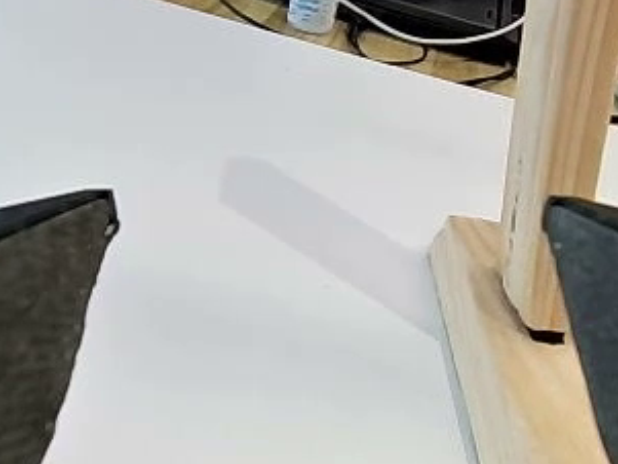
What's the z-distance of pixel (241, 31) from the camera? approx. 45.8 centimeters
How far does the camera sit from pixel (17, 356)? approx. 7.3 centimeters
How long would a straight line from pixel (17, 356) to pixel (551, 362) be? approx. 18.2 centimeters
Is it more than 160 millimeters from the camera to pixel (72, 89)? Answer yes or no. yes
